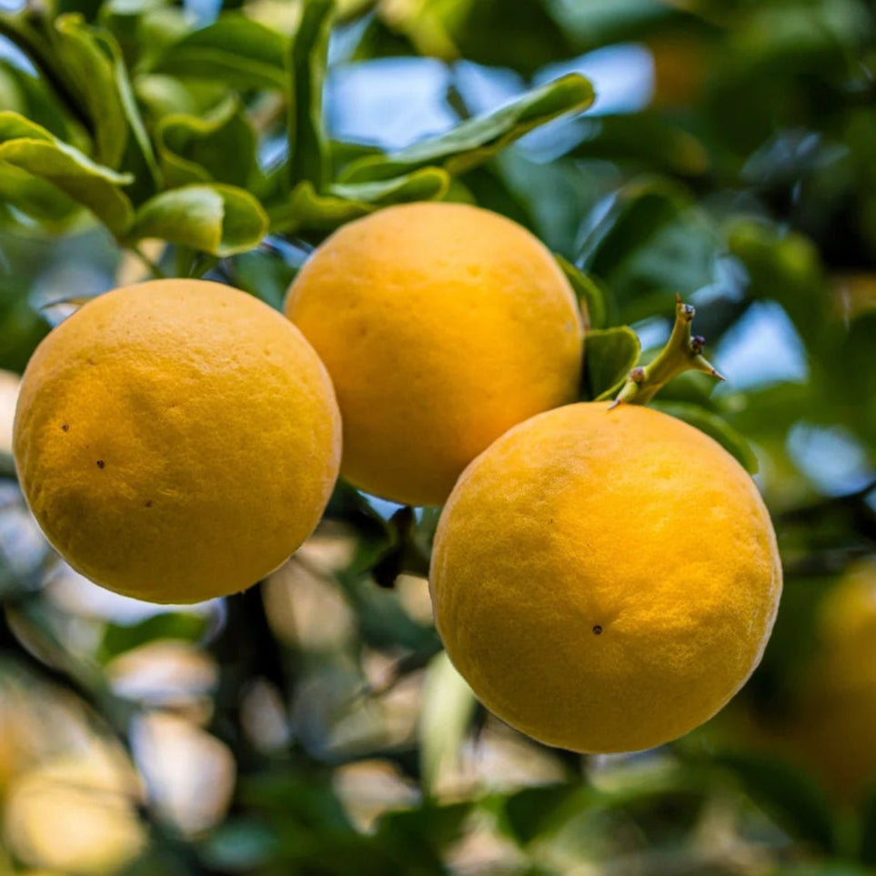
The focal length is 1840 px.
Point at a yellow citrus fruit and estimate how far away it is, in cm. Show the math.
Position in the image: (605, 578)
Edge pixels: (463, 474), (744, 681)
Apparent size = sqrt((744 - 463)**2 + (681 - 474)**2) = 349 px
Actual size ~ 4.3 cm
Depth = focal length * actual size / apparent size = 1840 * 4.3 / 349 = 22.7 cm
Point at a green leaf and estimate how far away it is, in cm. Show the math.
Position in the image: (479, 134)
Edge pixels: (341, 181), (592, 88)
Apparent size = sqrt((592 - 341)**2 + (181 - 88)**2) = 268 px
Actual size ~ 3.9 cm
Depth = focal length * actual size / apparent size = 1840 * 3.9 / 268 = 26.8 cm
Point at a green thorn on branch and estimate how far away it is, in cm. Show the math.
Position in the image: (669, 360)
Edge pixels: (613, 407), (696, 311)
Apparent size = sqrt((696 - 613)**2 + (407 - 311)**2) = 127 px
Actual size ~ 1.6 cm
Depth = focal length * actual size / apparent size = 1840 * 1.6 / 127 = 23.2 cm
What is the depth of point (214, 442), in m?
0.224
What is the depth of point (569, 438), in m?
0.231
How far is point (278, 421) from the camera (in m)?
0.229
